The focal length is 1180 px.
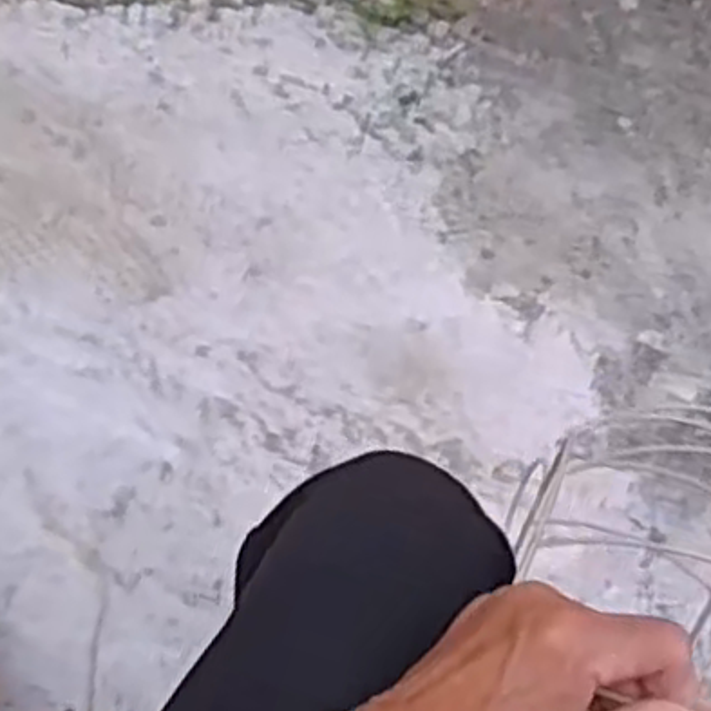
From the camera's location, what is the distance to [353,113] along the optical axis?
141.3cm

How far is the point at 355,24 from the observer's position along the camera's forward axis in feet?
5.020

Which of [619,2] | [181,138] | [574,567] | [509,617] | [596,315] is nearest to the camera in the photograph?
[509,617]

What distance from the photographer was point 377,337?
1.216 meters

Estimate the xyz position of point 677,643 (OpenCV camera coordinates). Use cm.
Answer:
(11.0, 9.8, 39.5)

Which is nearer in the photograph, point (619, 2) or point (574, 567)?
point (574, 567)

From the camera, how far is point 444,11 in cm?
154.4

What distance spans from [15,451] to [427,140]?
0.590 m

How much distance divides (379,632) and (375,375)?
2.166ft

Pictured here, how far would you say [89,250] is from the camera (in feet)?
4.234

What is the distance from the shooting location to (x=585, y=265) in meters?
1.284

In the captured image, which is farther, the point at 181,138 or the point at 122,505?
the point at 181,138

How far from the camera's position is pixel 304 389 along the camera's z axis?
117.1 cm

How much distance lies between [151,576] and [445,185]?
56.4 centimetres

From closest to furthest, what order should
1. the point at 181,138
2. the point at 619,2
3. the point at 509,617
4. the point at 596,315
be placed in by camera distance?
1. the point at 509,617
2. the point at 596,315
3. the point at 181,138
4. the point at 619,2

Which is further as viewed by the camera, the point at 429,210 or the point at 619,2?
the point at 619,2

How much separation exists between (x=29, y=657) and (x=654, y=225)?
80.2 centimetres

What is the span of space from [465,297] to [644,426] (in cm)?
22.7

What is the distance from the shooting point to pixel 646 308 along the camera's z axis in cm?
125.5

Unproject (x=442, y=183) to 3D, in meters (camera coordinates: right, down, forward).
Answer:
(0.094, -0.182, 1.348)

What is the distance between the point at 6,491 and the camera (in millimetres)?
1084

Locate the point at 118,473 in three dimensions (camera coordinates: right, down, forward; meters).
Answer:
(-0.222, 0.111, 1.095)

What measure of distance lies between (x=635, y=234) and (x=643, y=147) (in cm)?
13.6
